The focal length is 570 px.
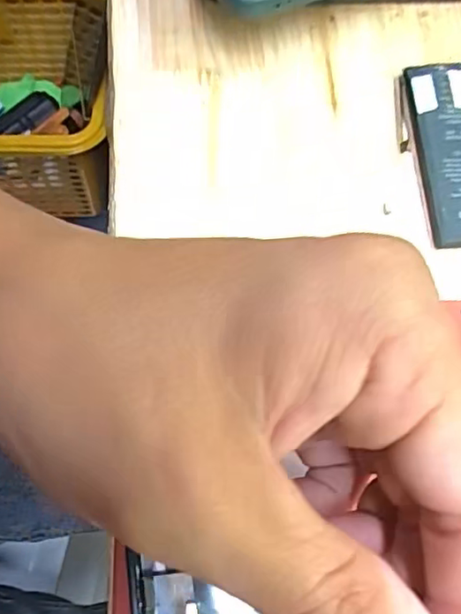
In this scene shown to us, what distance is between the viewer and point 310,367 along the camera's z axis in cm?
9.4

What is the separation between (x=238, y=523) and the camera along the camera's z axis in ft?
0.276

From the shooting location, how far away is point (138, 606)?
0.176 metres

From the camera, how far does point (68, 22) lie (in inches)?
31.83

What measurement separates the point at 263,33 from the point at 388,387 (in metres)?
0.233

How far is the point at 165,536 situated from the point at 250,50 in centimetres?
25.0

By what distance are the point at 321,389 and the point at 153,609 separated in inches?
4.95

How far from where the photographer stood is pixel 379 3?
29.4cm

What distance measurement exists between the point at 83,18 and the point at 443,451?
0.840 m

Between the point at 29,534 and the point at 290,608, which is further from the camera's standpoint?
the point at 29,534

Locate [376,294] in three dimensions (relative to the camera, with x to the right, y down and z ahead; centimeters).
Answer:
(2.3, -0.1, 9.6)

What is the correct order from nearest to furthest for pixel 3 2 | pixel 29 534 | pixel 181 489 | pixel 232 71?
pixel 181 489
pixel 232 71
pixel 29 534
pixel 3 2

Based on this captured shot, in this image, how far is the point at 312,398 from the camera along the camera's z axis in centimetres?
9.5

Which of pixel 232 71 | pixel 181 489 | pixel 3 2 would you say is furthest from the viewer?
pixel 3 2

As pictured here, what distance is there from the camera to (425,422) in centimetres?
9.8

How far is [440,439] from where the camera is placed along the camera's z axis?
98mm

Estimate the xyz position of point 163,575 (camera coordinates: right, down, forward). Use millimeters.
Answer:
(-22, 91, 179)

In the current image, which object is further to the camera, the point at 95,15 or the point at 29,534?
the point at 95,15

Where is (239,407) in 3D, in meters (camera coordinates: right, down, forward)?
(0.001, 0.017, 0.091)

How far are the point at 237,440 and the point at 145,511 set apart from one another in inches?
0.72

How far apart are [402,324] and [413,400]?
14 mm

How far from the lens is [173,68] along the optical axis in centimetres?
27.9

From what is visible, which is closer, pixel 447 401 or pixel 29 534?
pixel 447 401
